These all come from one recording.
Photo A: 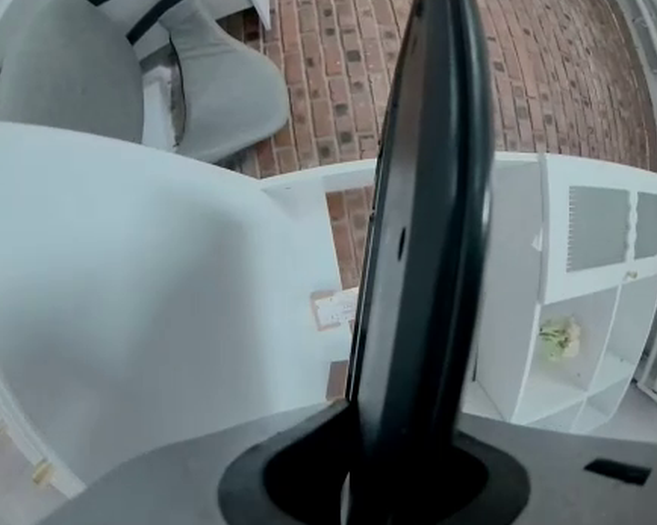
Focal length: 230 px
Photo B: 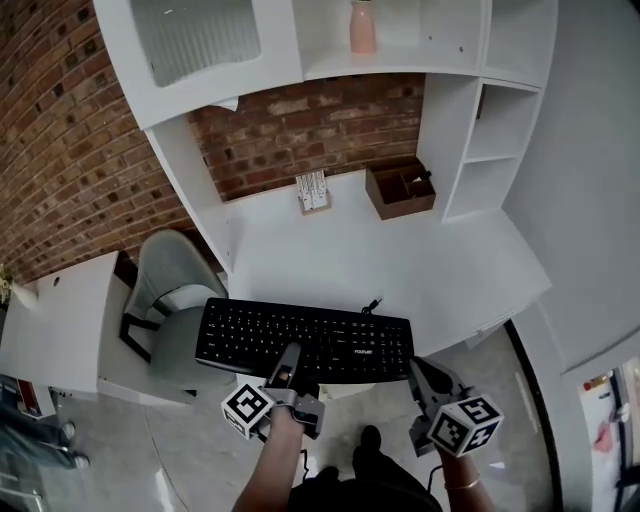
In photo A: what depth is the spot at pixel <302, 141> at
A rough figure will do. approximately 650 millimeters
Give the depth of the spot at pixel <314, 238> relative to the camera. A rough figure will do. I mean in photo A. approximately 610 millimeters
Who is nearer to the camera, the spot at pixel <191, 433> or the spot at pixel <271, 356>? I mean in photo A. the spot at pixel <191, 433>
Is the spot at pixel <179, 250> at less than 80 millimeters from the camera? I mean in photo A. no
